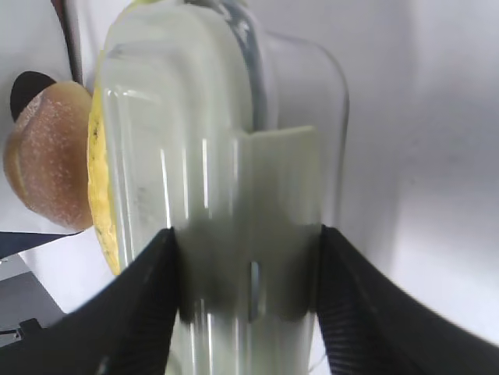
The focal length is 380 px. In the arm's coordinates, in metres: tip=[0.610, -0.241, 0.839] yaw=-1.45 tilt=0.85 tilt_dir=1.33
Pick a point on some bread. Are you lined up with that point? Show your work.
Bread: at (45, 148)
Spot straight below the gripper: (247, 253)
Gap right in the picture ~ -0.192 m
Gap up in the picture ~ 0.021 m
Picture right, in the arm's axes = (cos(yaw), sin(yaw)) = (cos(-1.45), sin(-1.45)) = (0.121, -0.993)
Picture up, in the arm's axes = (-sin(yaw), cos(yaw)) = (0.993, 0.121)
Move = gap right * picture right + gap up * picture up = -0.192 * (0.121, -0.993) + 0.021 * (0.993, 0.121) = (-0.002, 0.193) m
Goal = tip + move = (0.610, -0.241) + (-0.002, 0.193) = (0.608, -0.048) m
Distance to move = sqrt((-0.002)**2 + 0.193**2) = 0.193 m
Lined up (within 0.02 m)? 0.193 >= 0.02, so no
